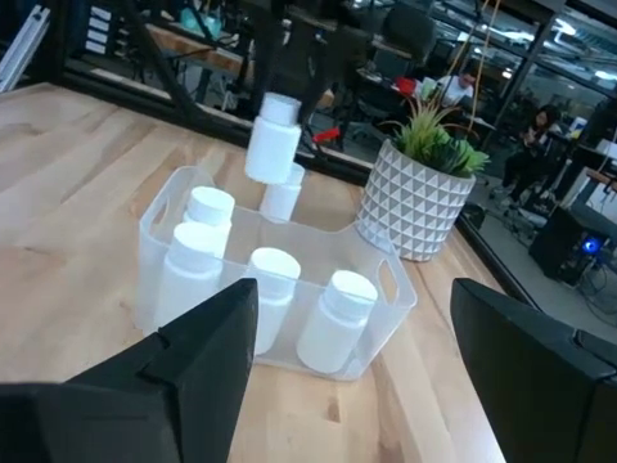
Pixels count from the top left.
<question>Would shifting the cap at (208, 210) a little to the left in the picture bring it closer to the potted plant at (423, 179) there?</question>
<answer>no</answer>
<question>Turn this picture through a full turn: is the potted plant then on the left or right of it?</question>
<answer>right</answer>
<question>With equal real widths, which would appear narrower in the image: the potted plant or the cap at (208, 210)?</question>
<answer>the potted plant</answer>
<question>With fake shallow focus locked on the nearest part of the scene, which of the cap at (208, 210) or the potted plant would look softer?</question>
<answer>the potted plant</answer>
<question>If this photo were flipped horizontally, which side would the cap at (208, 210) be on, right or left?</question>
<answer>right</answer>
